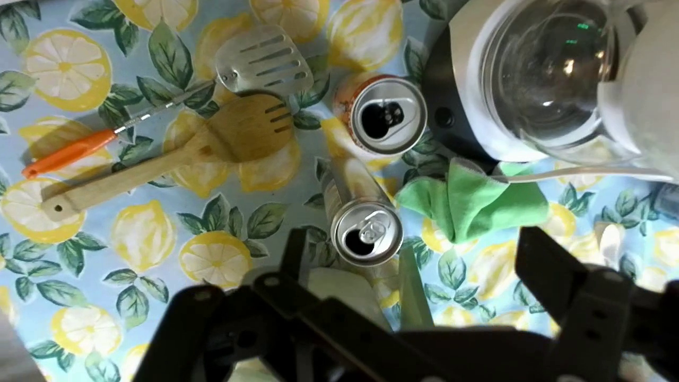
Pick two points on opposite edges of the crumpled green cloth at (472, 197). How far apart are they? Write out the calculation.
True size ≈ 14.0 cm
Endpoints: (416, 211), (533, 183)
Apparent size = √((533 - 416)² + (211 - 183)²) = 120 px
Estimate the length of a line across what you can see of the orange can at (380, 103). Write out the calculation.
True size ≈ 5.4 cm
Endpoints: (373, 153), (385, 74)
Apparent size = √((385 - 373)² + (153 - 74)²) = 80 px
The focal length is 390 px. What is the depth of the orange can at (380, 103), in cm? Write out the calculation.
Distance = focal length × true size / apparent size = 390 × 5.4 / 80 = 26.3 cm
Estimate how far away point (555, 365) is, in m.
0.07
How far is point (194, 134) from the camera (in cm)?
40.9
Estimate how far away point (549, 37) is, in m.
0.30
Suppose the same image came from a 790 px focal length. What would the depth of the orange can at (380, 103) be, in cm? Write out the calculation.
Distance = focal length × true size / apparent size = 790 × 5.4 / 80 = 53.3 cm
